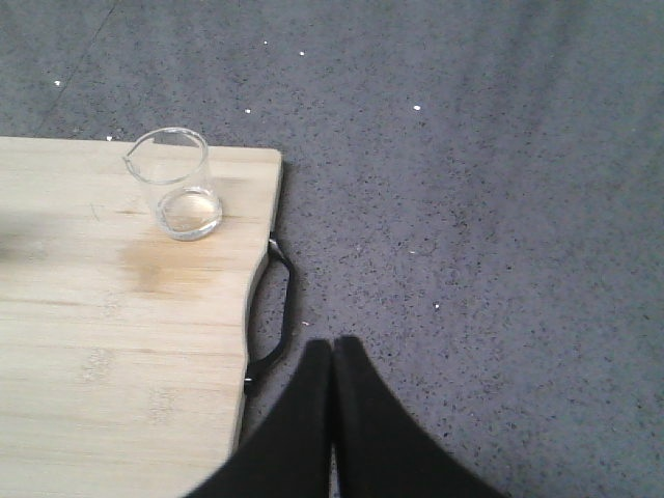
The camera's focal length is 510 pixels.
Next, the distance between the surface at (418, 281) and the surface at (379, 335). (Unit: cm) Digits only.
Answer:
5.0
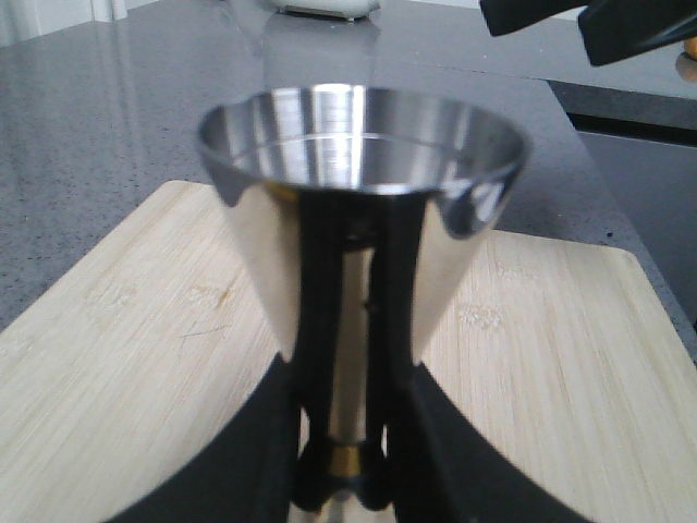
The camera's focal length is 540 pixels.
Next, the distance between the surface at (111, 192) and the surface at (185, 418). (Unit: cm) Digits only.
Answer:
21.3
